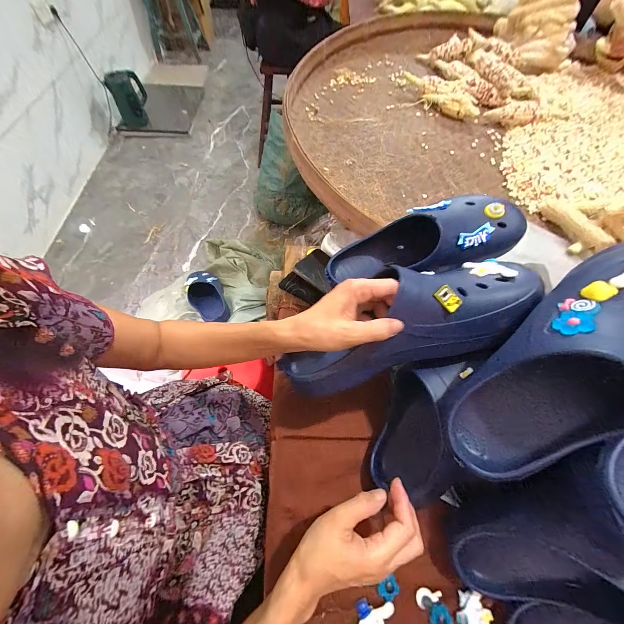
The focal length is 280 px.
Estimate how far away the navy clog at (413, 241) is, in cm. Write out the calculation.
Endpoints: (325, 269), (525, 217)
Actual size ≈ 28.8 cm
Size in pixels = √((525 − 325)² + (269 − 217)²) = 207 px
Distance = focal length × actual size / size in pixels = 280 × 28.8 / 207 = 39.0 cm
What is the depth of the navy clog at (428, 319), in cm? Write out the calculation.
Endpoints: (279, 359), (542, 284)
Actual size ≈ 30.7 cm
Size in pixels = √((542 − 279)² + (359 − 284)²) = 273 px
Distance = focal length × actual size / size in pixels = 280 × 30.7 / 273 = 31.5 cm
